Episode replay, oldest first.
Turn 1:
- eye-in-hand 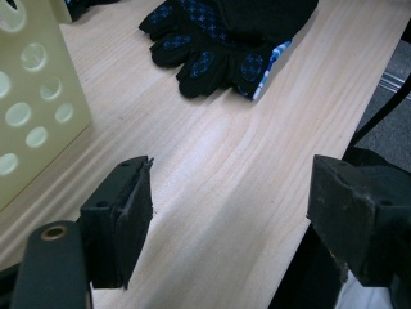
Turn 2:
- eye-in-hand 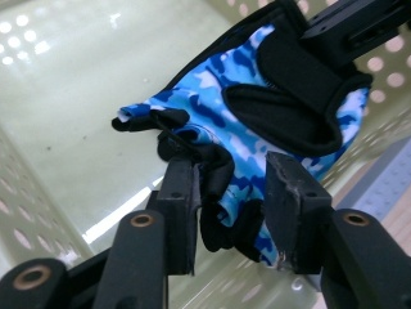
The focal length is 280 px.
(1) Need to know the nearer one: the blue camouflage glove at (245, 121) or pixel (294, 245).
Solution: pixel (294, 245)
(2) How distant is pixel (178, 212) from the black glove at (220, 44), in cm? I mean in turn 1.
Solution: 10.7 cm
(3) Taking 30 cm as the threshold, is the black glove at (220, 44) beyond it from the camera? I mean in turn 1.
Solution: no
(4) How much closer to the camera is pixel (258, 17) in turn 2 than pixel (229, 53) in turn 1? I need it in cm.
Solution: 2.6 cm
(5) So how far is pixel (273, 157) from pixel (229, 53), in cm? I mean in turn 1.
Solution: 6.7 cm
